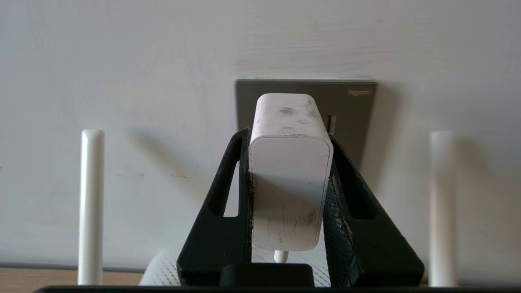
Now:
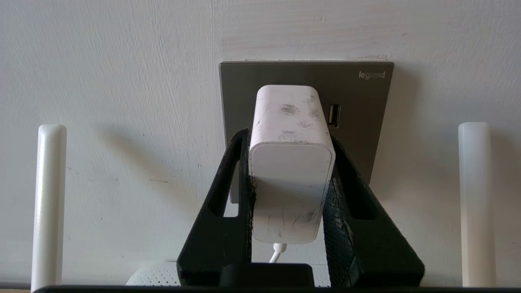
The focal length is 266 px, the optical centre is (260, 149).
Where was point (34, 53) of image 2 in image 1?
[79, 69]
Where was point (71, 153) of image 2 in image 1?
[105, 152]
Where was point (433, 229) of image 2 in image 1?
[413, 220]
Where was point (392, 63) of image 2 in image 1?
[376, 83]
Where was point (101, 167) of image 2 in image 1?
[130, 164]
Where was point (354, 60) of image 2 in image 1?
[345, 79]
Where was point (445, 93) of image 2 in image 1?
[421, 107]
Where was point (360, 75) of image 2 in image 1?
[350, 92]
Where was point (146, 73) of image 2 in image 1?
[172, 86]
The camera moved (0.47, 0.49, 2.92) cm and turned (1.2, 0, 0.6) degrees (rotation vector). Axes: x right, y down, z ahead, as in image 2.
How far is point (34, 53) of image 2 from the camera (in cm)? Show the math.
Same point in image 1: (79, 69)
Lens distortion: small
With the camera's turn undone = (79, 69) rotated by (-1.2, 0, -0.6) degrees = (79, 77)
Parallax in x = 79 - 34 = 45 px
Pixels from centre = 79 - 260 = -181 px
Depth = (focal length × move right - pixels from centre × move ahead) / parallax = (266 × 0.47 - (-181) × 2.92) / 45 = (125.02 - (-528.52)) / 45 = 653.54 / 45 = 14.5 cm
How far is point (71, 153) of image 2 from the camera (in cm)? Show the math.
Same point in image 1: (105, 152)
Lens distortion: small
With the camera's turn undone = (105, 152) rotated by (-1.2, 0, -0.6) degrees = (105, 159)
Parallax in x = 105 - 71 = 34 px
Pixels from centre = 105 - 260 = -155 px
Depth = (focal length × move right - pixels from centre × move ahead) / parallax = (266 × 0.47 - (-155) × 2.92) / 34 = (125.02 - (-452.6)) / 34 = 577.62 / 34 = 17.0 cm
